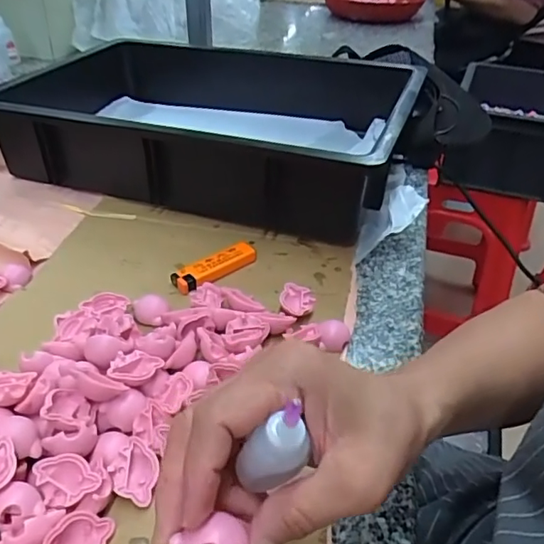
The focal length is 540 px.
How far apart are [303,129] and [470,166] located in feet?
1.85

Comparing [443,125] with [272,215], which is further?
[443,125]

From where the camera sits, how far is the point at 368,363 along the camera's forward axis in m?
0.42

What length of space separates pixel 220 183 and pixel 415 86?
0.28 metres

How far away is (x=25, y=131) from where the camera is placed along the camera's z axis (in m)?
0.55

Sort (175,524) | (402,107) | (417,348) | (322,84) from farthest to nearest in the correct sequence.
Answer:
(322,84)
(402,107)
(417,348)
(175,524)

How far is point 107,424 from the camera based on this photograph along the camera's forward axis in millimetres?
337

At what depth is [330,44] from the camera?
1.27m

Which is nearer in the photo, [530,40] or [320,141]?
[320,141]

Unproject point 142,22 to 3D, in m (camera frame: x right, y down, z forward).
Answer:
(-0.266, -0.511, 1.110)

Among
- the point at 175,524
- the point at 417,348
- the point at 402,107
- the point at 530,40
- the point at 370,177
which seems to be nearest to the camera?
the point at 175,524

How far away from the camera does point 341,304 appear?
47.0 cm

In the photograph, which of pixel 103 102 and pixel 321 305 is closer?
pixel 321 305

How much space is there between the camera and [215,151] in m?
0.48

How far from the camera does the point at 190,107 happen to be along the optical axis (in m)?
0.80

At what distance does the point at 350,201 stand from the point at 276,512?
0.36 meters

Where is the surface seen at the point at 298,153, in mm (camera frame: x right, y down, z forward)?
(23, -102, 469)

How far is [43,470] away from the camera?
0.973 feet

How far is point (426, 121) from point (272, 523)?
61.5 cm

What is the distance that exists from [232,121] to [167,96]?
0.329 feet

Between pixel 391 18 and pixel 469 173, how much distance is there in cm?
50.4

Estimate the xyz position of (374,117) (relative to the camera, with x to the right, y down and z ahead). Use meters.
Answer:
(0.139, -0.209, 0.741)

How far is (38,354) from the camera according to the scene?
1.183 ft
